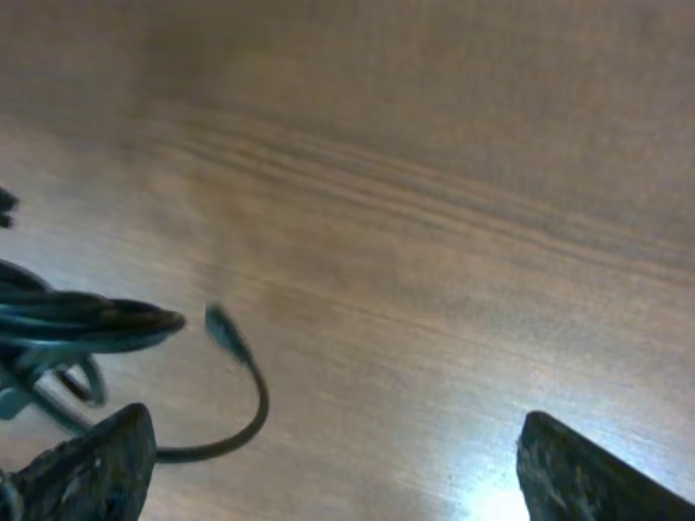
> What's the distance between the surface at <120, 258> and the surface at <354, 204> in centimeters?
17.2 centimetres
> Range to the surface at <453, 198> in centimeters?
31.5 centimetres
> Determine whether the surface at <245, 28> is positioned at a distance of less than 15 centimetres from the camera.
nope
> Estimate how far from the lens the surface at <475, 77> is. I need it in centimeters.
31.3 centimetres
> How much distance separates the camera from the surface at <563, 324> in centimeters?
30.9 centimetres
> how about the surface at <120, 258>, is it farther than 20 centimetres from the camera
yep
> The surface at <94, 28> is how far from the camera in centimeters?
33.6 centimetres
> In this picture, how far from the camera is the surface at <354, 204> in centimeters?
32.0 centimetres
